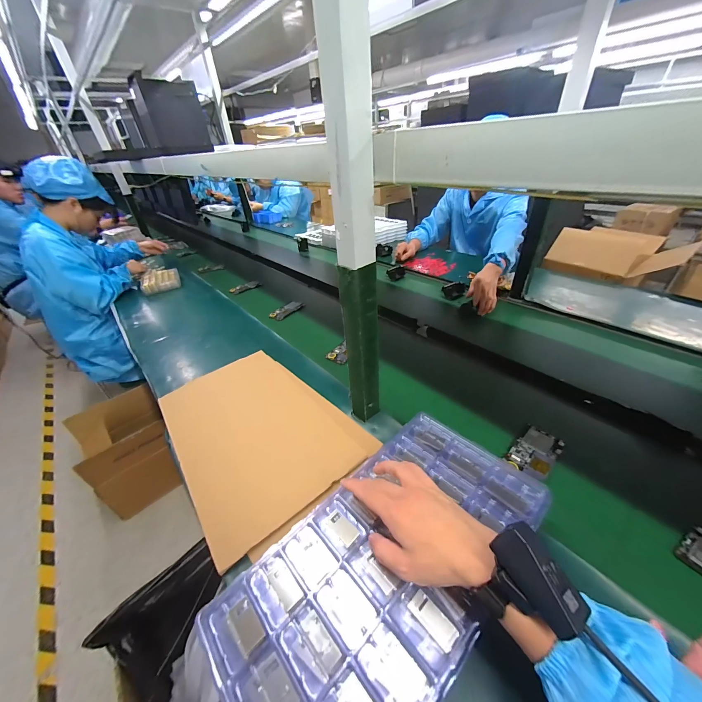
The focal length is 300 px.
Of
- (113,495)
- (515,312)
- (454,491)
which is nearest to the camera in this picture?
(454,491)

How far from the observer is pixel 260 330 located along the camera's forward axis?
892 mm

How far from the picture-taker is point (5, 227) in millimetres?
1560

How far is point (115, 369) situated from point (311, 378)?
117.0cm

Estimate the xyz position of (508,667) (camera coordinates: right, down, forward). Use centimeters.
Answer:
(16.6, 33.5, 31.4)

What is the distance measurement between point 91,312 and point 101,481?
2.121 feet

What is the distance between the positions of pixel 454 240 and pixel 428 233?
0.454ft

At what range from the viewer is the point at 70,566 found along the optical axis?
3.551 ft

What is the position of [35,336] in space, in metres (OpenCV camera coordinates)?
(-2.005, -0.090, 1.888)

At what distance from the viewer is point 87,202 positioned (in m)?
1.140

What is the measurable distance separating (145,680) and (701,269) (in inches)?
121.72

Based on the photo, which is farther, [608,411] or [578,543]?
[608,411]

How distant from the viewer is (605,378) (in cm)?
78.3

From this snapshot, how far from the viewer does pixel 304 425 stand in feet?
1.941

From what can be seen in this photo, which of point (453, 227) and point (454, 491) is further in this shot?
point (453, 227)

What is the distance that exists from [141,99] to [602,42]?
200.6 cm

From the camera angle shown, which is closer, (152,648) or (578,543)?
(578,543)

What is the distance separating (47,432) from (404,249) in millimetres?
2100

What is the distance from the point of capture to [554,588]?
0.219m

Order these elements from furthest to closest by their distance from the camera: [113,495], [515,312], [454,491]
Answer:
[113,495]
[515,312]
[454,491]

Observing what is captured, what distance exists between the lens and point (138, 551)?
111.1 centimetres

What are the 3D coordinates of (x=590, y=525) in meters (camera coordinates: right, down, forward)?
(0.337, 0.246, 0.418)

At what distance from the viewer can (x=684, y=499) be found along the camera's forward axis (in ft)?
1.635
